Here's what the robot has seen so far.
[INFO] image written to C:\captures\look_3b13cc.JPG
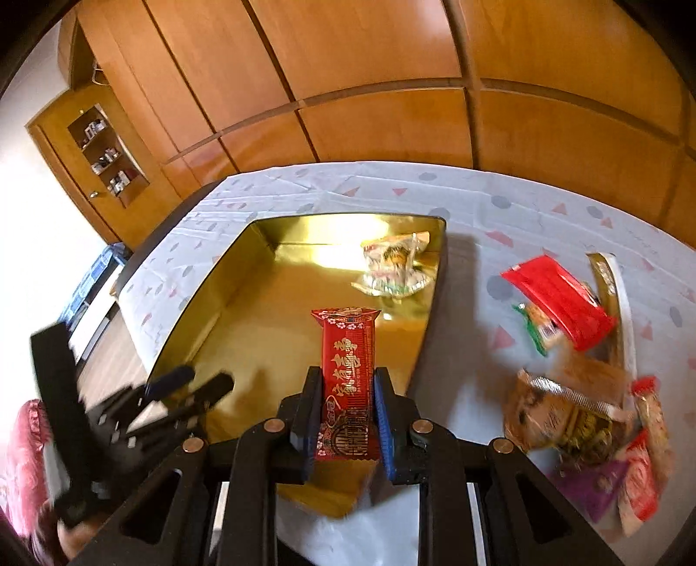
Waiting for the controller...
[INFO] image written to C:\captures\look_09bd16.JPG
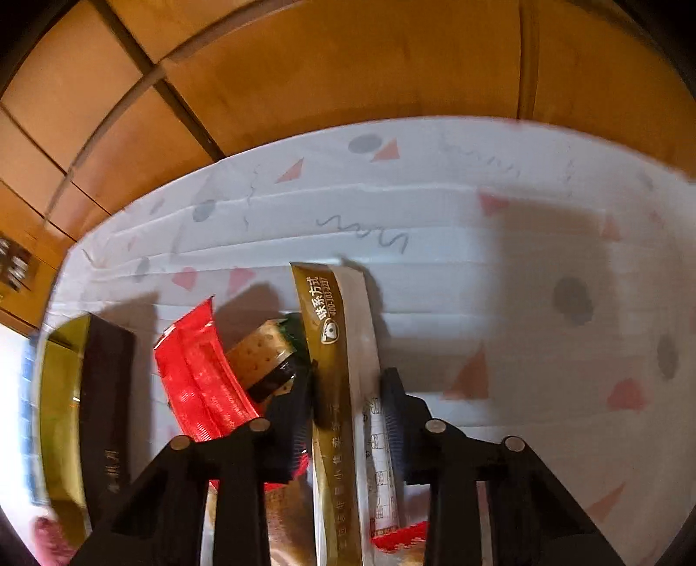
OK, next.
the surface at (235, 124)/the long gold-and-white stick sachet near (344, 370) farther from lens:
The surface at (235, 124).
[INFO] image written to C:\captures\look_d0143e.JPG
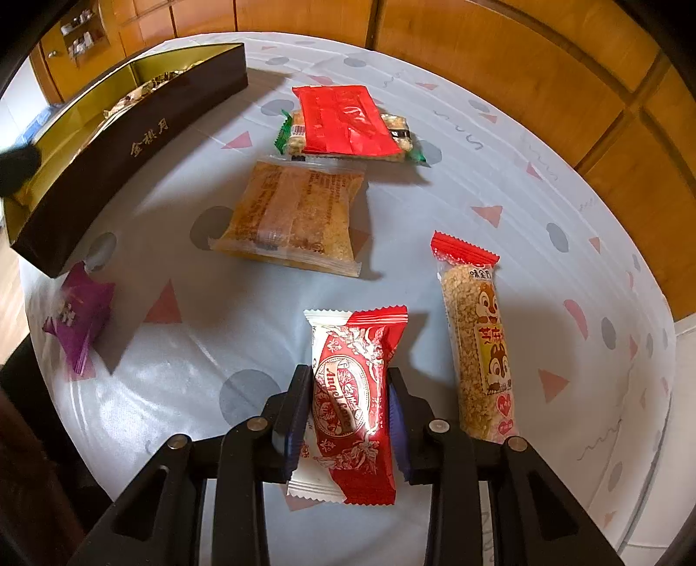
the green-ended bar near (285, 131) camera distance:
17 cm.
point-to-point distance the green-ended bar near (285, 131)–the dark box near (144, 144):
12 cm.
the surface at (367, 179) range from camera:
17 cm.
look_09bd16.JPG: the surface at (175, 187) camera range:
29 cm.
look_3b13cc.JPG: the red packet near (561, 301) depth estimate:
19 cm.
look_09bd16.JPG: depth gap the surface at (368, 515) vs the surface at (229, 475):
3 cm.
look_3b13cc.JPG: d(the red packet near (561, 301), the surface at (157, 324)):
58 cm.
